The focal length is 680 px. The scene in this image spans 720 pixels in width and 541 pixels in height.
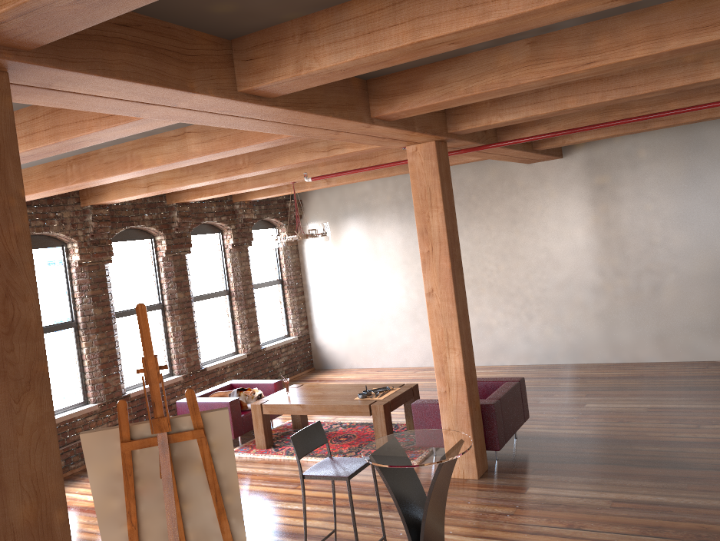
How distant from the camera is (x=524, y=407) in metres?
7.24

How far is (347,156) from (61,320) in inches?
166

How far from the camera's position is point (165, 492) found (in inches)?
128

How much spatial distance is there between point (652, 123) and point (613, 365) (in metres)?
3.70

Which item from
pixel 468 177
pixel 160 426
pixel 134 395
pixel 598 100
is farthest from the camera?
pixel 468 177

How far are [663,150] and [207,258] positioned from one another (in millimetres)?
6880

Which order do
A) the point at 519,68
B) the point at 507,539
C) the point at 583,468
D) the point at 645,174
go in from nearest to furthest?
the point at 519,68 → the point at 507,539 → the point at 583,468 → the point at 645,174

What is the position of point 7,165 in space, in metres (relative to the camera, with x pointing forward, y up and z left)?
(2.44, 0.38, 1.28)

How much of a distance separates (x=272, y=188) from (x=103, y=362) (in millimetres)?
3643

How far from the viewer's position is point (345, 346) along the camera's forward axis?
12.3m

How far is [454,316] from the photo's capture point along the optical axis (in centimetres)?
615

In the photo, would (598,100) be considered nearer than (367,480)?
Yes

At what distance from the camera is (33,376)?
8.11ft

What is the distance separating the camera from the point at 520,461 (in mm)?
6546

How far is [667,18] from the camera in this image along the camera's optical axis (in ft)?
12.4

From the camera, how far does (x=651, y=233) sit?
31.5 ft

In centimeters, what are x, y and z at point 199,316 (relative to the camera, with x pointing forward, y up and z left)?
(1034, -69, 244)

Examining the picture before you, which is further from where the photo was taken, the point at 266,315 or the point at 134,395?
the point at 266,315

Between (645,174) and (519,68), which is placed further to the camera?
(645,174)

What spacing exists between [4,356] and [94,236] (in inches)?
252

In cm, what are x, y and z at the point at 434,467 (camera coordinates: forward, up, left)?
(667, -191, -73)

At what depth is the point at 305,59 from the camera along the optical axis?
3225 millimetres

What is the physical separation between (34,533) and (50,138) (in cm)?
256
